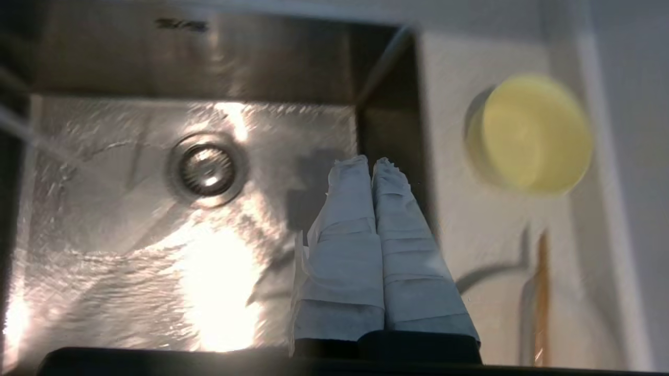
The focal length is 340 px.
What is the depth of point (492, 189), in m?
0.350
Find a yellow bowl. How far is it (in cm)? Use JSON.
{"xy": [528, 141], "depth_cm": 35.7}
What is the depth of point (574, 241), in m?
0.346
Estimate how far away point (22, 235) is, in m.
0.446
